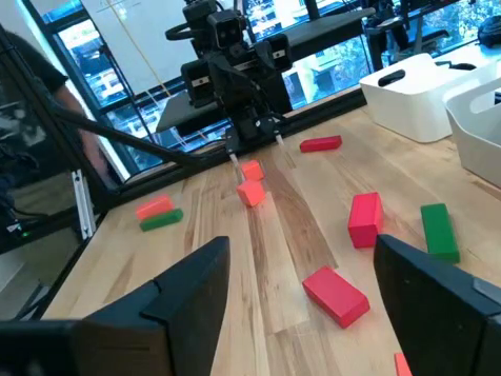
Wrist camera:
1. With the camera turning rightward, would whatever is at the centre of the current view leave the shot later or earlier than the white bin at (406, 106)?
(a) later
(b) earlier
(b)
2. Suppose the planner flips the frame vertically. Which side, right or left, holds the white bin at (406, 106)?
(a) left
(b) right
(b)
